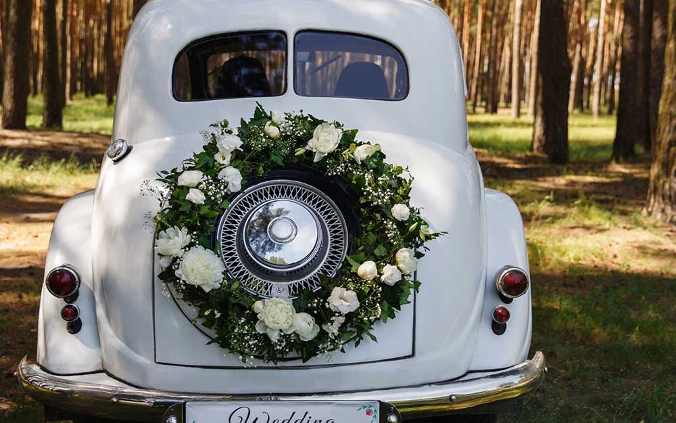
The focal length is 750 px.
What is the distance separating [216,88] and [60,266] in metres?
1.37

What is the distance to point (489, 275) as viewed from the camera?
3.34 metres

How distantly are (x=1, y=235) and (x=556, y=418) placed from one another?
21.5 ft

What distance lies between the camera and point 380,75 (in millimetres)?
3758

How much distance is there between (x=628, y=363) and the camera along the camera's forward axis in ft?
16.3

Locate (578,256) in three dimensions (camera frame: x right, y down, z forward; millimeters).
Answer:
(2445, 453, 7570)

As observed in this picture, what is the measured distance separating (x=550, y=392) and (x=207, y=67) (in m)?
2.76

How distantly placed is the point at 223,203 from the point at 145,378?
2.52 ft

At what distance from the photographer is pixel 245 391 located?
9.66 feet

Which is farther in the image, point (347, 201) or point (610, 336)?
point (610, 336)

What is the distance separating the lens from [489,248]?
11.4 feet

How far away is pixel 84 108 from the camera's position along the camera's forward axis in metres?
29.5

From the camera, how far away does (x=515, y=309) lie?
10.8 ft

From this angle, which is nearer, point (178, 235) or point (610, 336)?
point (178, 235)

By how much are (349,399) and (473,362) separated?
61 centimetres

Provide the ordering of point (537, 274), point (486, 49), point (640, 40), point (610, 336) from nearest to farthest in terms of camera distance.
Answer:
point (610, 336)
point (537, 274)
point (640, 40)
point (486, 49)

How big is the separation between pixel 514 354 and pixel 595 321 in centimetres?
278

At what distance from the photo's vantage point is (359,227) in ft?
9.67

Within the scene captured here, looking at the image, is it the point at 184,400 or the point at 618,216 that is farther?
the point at 618,216

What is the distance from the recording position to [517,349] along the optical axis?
10.5 feet

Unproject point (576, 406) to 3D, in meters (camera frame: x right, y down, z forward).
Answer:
(1.36, 1.11, 4.25)

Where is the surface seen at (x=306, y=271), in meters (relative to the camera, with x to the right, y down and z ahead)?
(-0.12, 0.23, 2.90)

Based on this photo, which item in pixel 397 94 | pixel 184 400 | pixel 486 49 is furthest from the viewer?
pixel 486 49
